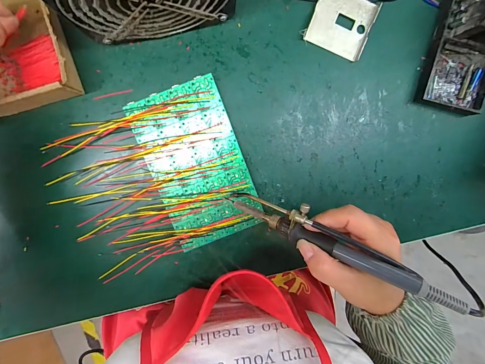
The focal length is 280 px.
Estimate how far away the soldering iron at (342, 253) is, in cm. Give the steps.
Edges: (228, 198), (471, 311)
True size across the line of sight ~ 23.0 cm
Apparent size = sqrt((471 - 228)**2 + (311 - 198)**2) = 268 px
Depth = focal length * true size / apparent size = 280 * 23.0 / 268 = 24.0 cm
